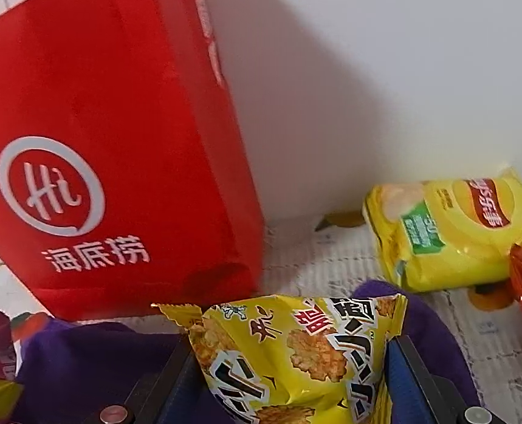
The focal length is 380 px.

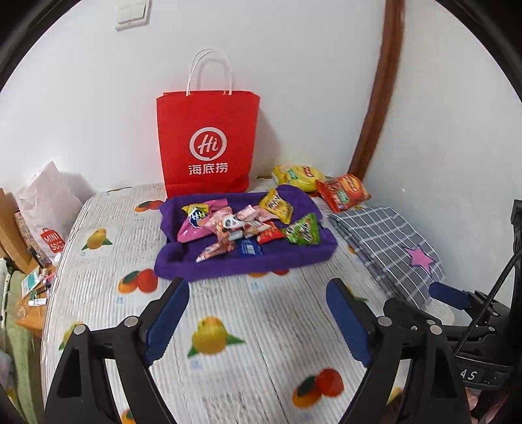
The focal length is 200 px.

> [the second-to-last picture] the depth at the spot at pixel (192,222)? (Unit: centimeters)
Roughly 24.1 cm.
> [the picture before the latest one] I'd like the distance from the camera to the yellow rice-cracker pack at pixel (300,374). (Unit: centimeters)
Roughly 8.7 cm.
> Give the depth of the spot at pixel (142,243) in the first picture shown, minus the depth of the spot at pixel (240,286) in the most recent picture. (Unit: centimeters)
-8.2 cm.
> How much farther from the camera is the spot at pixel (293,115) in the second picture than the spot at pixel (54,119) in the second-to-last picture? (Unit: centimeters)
35.7 cm.
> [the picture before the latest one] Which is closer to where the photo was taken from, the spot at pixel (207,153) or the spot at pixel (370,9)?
The spot at pixel (207,153).
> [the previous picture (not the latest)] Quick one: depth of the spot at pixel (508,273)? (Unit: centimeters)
Roughly 25.2 cm.
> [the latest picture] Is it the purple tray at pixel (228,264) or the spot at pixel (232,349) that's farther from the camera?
The purple tray at pixel (228,264).
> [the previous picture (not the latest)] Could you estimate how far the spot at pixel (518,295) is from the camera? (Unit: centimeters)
Roughly 21.9 cm.
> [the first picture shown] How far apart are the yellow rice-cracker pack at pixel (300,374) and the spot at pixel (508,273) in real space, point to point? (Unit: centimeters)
Roughly 25.2 cm.
